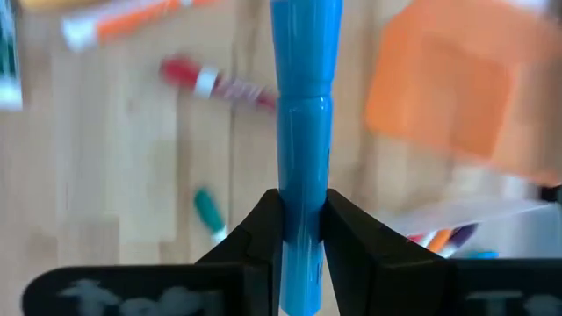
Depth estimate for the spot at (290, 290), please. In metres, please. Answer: 0.102 meters
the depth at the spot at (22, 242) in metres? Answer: 0.210 meters
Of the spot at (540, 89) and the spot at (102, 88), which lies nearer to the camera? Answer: the spot at (102, 88)
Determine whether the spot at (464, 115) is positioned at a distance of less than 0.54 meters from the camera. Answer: yep
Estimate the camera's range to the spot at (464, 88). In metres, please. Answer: 0.291 meters
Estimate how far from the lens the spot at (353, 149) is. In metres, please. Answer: 0.269 meters
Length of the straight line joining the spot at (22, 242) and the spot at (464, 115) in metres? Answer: 0.407 meters
